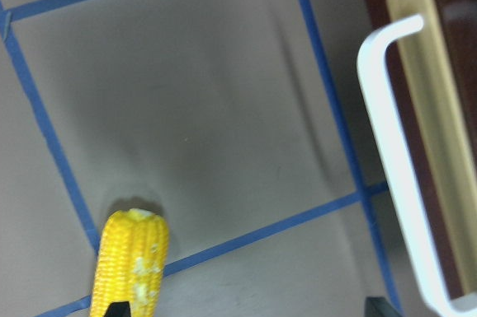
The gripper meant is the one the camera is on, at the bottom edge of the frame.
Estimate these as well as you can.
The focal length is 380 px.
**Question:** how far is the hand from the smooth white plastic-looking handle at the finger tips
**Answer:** 13.9 cm

